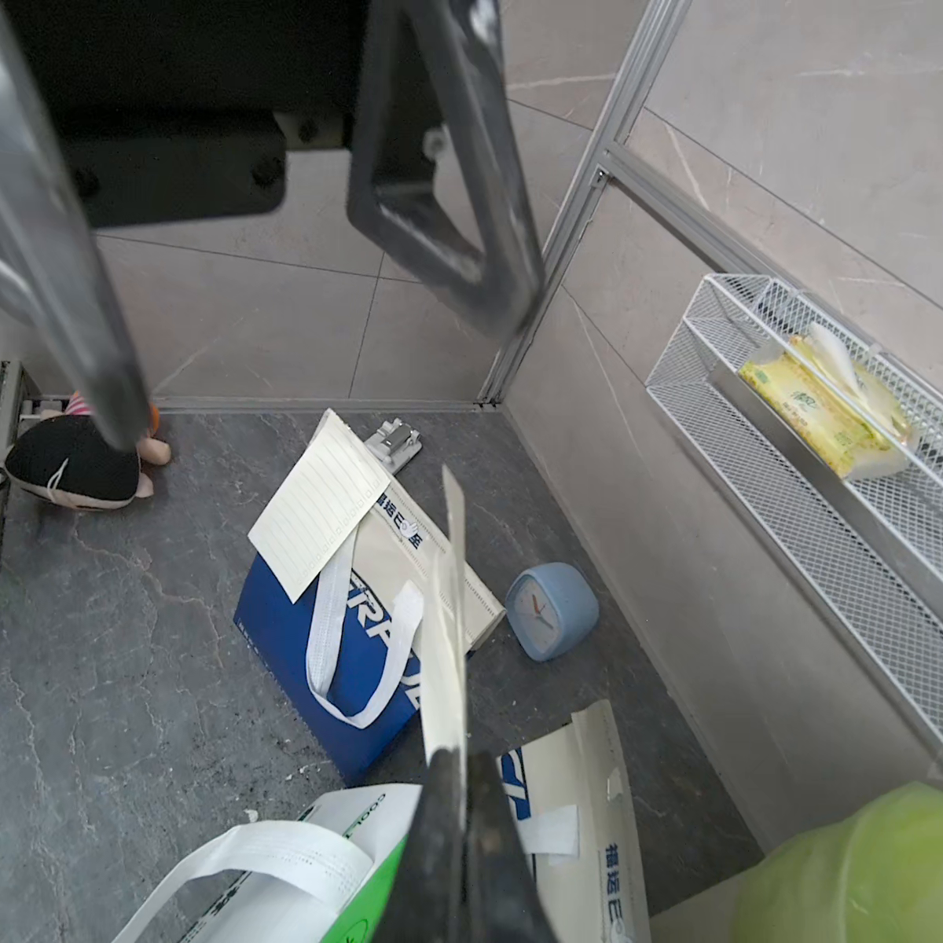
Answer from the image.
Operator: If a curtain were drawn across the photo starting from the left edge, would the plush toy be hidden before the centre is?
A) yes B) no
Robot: A) yes
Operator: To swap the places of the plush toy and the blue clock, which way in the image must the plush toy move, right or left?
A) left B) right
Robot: B) right
